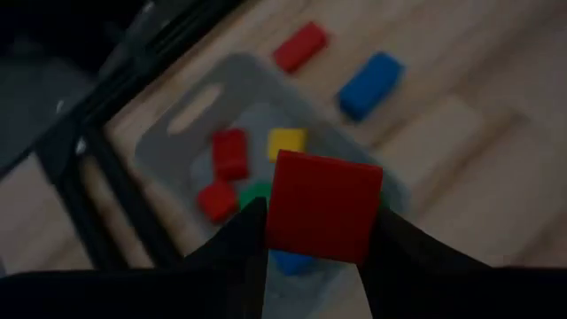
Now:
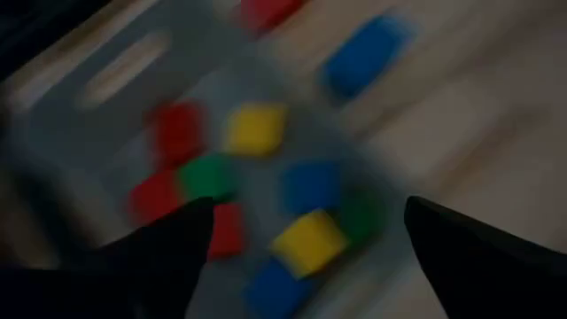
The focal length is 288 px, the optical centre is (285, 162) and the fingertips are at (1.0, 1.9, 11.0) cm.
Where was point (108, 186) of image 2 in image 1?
[181, 192]
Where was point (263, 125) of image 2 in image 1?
[292, 140]
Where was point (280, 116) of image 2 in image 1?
[304, 134]
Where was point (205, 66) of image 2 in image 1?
[247, 102]
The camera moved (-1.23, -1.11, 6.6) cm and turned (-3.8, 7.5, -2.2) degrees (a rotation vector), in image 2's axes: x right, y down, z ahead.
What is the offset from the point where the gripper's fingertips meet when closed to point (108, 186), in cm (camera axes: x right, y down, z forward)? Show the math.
Same point in image 1: (181, 192)
Lens distortion: small
With the camera's turn undone = (181, 192) rotated by (3.8, -7.5, 2.2) degrees = (136, 169)
Disparity in x = 136 − 108 = 28 px
Pixels from centre = 136 − 285 = -149 px
Depth = (focal length × move right − pixels from centre × move ahead) / disparity = (288 × (-1.23) − (-149) × 6.6) / 28 = (-354.24 − (-983.4)) / 28 = 629.16 / 28 = 22.5 cm
Right of the camera ≈ -14.0 cm
Down from the camera ≈ 1.9 cm
From the fingertips = (right, down, depth) − fingertips = (-14.0, 1.9, 22.5) − (1.0, 1.9, 11.0) = (-15.0, 0.0, 11.5) cm
Would the fingertips close on that exact spot? no
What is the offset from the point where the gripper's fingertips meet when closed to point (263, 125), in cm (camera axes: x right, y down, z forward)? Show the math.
Same point in image 1: (292, 140)
Lens distortion: small
With the camera's turn undone = (292, 140) rotated by (3.8, -7.5, 2.2) degrees = (255, 120)
Disparity in x = 255 − 263 = -8 px, too small to triangulate
Estimated depth ≈ 20.8 cm
Right of the camera = (x − centre x) × depth / focal length = (263 − 285) × 20.8 / 288 = -1.6 cm
Down from the camera = (y − centre y) × depth / focal length = (125 − 162) × 20.8 / 288 = -2.7 cm
From the fingertips = (right, down, depth) − fingertips = (-1.6, -2.7, 20.8) − (1.0, 1.9, 11.0) = (-2.6, -4.6, 9.8) cm
Would the fingertips close on that exact spot? no
